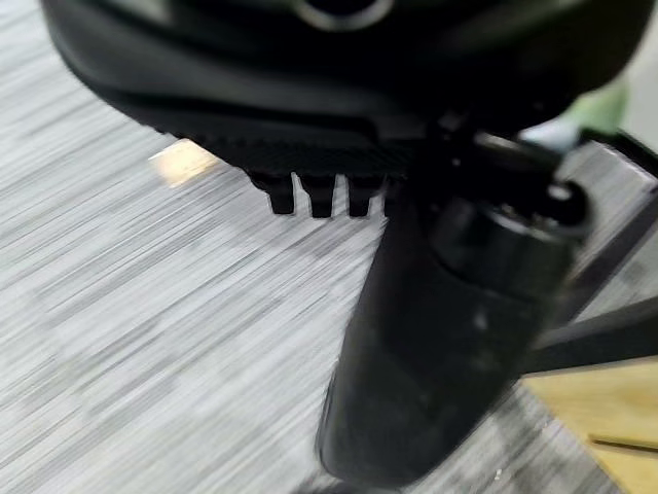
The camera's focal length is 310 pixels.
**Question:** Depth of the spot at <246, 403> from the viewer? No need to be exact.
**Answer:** 55 cm

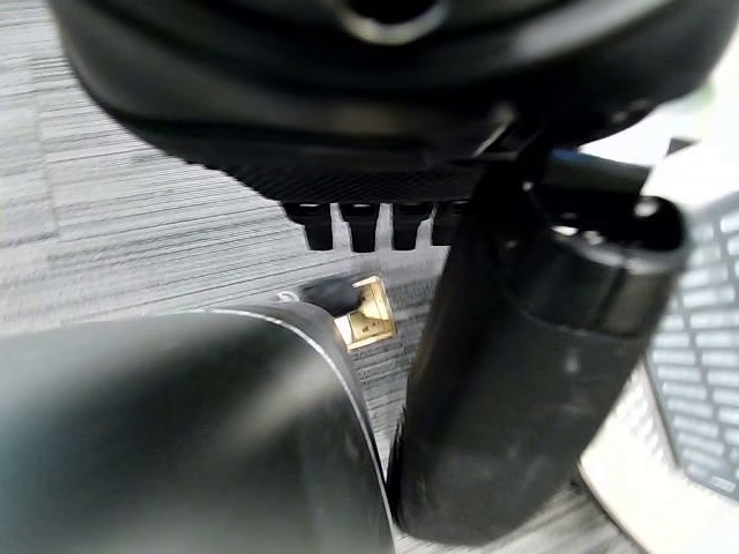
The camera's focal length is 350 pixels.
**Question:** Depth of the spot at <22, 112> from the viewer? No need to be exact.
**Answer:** 57 cm

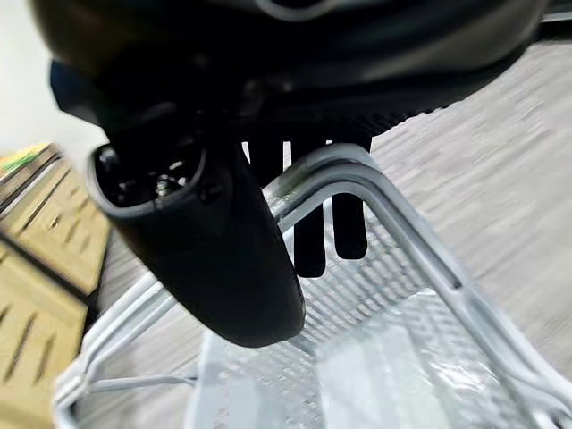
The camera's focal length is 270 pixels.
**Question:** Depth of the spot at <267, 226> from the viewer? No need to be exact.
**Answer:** 7 cm

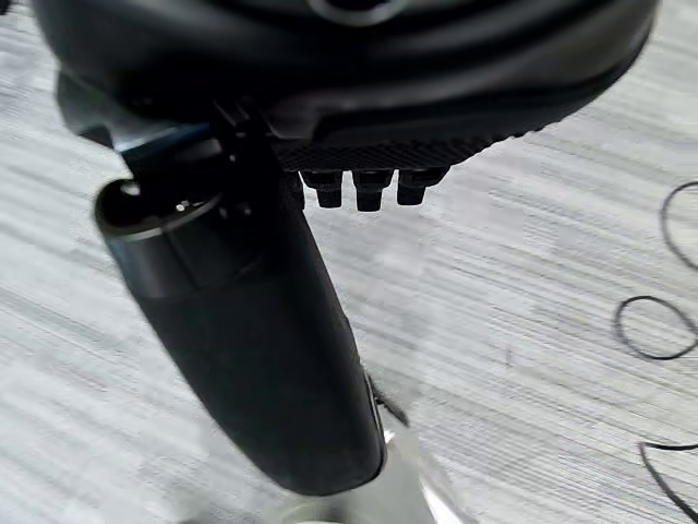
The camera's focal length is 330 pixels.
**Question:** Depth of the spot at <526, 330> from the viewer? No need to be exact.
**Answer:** 64 cm

